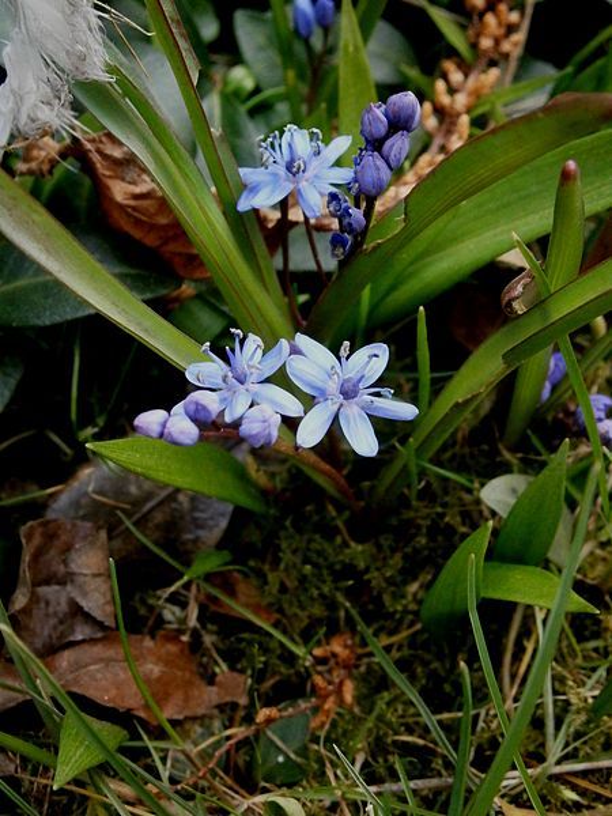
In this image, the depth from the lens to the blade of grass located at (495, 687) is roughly 24.6 centimetres.
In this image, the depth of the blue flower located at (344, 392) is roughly 26.0 centimetres.
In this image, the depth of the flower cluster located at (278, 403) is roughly 25.3 centimetres.
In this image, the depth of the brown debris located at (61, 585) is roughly 30.6 centimetres.
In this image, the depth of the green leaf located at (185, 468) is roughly 27.6 centimetres.
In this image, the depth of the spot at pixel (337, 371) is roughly 25.9 centimetres.
